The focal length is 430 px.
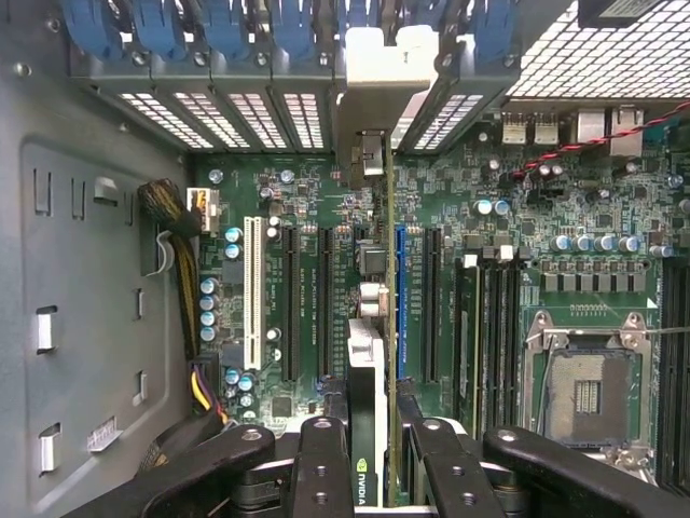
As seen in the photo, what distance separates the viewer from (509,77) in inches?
5.52

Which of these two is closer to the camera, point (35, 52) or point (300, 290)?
point (35, 52)

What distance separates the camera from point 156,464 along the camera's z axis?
0.179 m

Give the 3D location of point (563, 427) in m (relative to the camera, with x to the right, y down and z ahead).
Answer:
(0.131, 0.097, 0.251)

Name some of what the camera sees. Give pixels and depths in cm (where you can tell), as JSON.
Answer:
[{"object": "motherboard", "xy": [325, 216], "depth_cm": 24.9}, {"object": "gpu", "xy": [369, 325]}, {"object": "silvery end bracket", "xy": [372, 108]}]

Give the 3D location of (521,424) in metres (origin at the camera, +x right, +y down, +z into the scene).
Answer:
(0.106, 0.095, 0.251)

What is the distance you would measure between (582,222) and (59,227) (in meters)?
0.260

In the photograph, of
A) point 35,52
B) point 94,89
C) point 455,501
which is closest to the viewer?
point 455,501

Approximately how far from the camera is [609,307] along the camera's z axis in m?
0.250

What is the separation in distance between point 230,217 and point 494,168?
155 millimetres

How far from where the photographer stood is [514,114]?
0.231 metres

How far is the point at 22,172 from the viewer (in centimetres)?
12.0

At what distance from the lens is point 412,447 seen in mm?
102

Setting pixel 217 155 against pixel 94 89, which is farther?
pixel 217 155

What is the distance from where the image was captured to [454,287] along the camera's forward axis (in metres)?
0.248

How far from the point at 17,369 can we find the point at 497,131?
242 millimetres

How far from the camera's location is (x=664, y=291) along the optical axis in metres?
0.249

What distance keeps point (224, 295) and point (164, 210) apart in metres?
0.080
